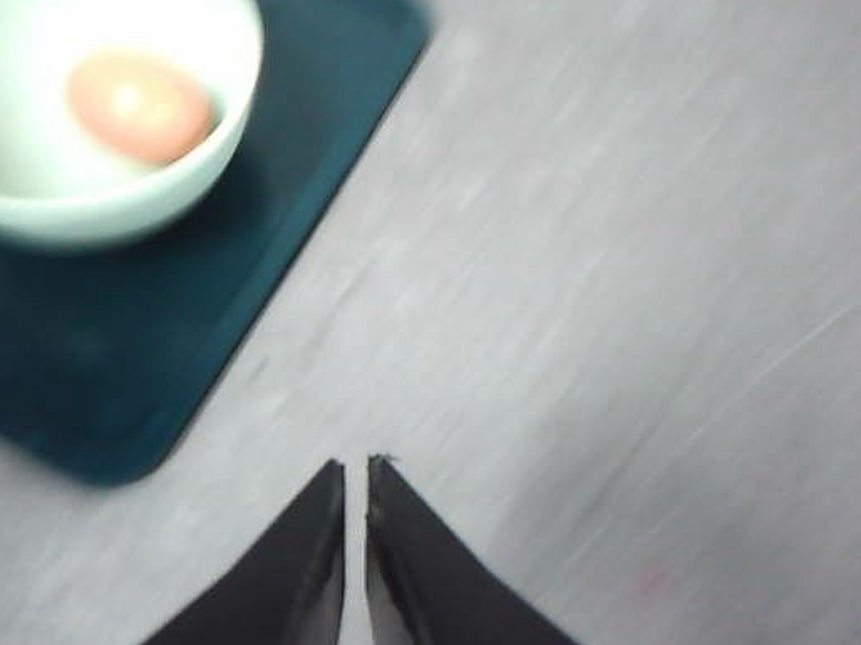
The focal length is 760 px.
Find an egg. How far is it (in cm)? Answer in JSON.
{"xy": [133, 99], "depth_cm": 28.1}
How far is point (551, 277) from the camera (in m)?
0.314
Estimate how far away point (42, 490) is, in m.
0.263
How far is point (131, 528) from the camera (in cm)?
26.0
